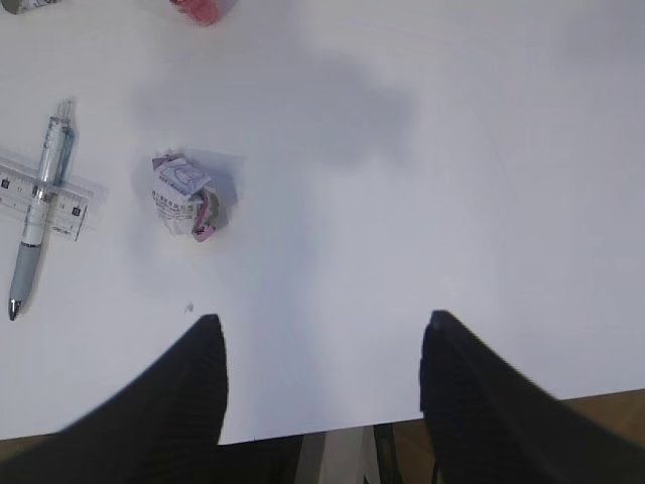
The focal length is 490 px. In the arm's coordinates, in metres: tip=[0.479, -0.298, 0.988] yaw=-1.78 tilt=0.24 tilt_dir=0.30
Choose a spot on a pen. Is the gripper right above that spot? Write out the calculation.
Pen: at (58, 138)
Spot straight below the gripper: (351, 197)
Error right in the image ~ -0.186 m
Error up in the image ~ 0.036 m
Image right, in the arm's axes = (cos(yaw), sin(yaw)) = (cos(-1.78), sin(-1.78)) = (-0.208, -0.978)
Image up, in the arm's axes = (-sin(yaw), cos(yaw)) = (0.978, -0.208)
Move = error right * image right + error up * image up = -0.186 * (-0.208, -0.978) + 0.036 * (0.978, -0.208) = (0.074, 0.174) m
Goal = tip + move = (0.479, -0.298) + (0.074, 0.174) = (0.553, -0.124) m
Length of the move = sqrt(0.074**2 + 0.174**2) = 0.189 m
Lined up (within 0.02 m)? 0.189 >= 0.02, so no
